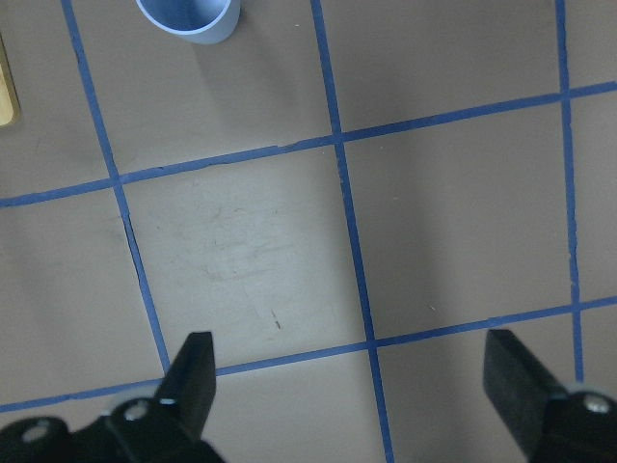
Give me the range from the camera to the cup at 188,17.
Around 439mm.
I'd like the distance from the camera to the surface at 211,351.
Roughly 141mm from the viewpoint.
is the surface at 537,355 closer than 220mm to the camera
no
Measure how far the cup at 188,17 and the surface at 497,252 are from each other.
I get 406mm.
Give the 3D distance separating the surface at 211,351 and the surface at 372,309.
Close to 391mm.
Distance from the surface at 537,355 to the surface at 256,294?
roughly 339mm
